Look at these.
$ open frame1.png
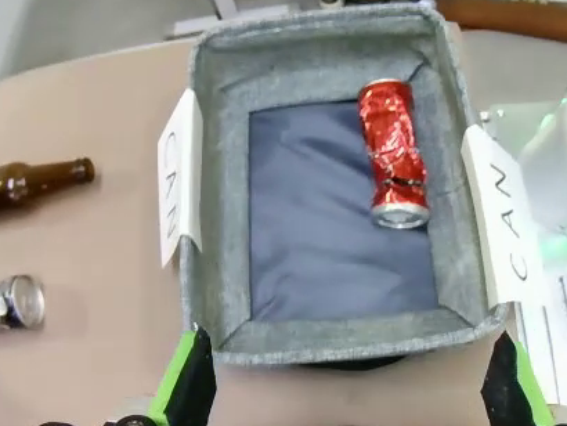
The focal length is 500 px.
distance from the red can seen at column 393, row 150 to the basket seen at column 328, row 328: 6.2 inches
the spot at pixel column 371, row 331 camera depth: 15.1 inches
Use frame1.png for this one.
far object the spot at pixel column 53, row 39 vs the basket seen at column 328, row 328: the spot at pixel column 53, row 39
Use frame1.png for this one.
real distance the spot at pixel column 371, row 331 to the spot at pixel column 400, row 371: 1.9 inches
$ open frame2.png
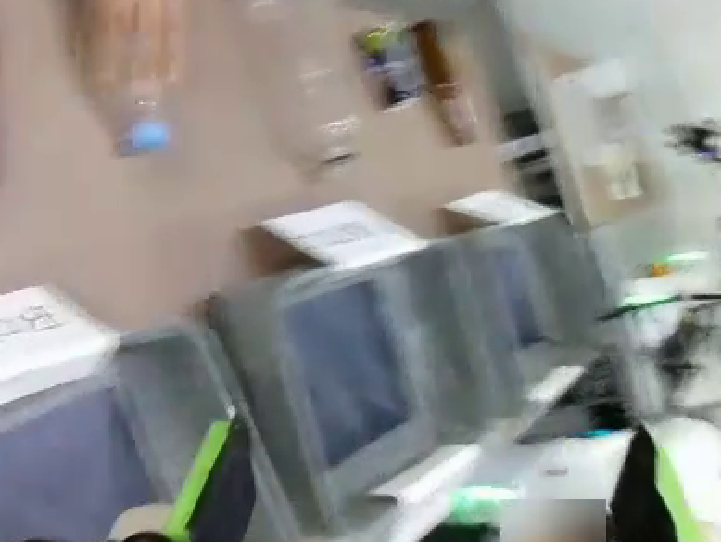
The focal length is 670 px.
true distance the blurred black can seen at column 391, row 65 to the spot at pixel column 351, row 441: 18.7 inches
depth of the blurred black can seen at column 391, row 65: 33.3 inches
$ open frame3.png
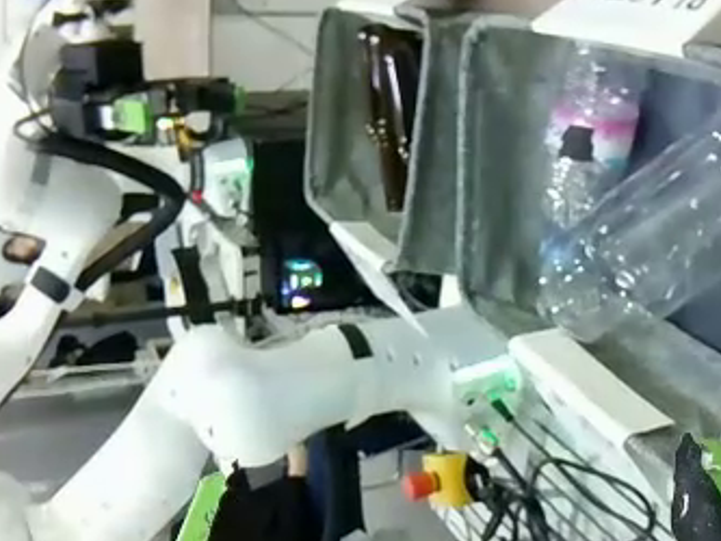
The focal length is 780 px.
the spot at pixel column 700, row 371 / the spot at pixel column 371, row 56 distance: 18.8 inches
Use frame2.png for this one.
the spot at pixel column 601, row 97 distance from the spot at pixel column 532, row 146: 19.0 inches
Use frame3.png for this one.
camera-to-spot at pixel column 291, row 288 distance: 74.8 inches
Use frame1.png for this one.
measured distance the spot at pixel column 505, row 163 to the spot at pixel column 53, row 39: 81.0 inches
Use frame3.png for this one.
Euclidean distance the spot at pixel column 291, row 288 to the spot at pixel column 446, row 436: 39.6 inches
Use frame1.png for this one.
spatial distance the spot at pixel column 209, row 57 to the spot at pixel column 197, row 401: 14.4 inches
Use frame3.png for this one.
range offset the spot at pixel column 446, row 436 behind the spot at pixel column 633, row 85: 18.2 inches
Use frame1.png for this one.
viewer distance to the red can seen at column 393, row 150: 16.2 inches
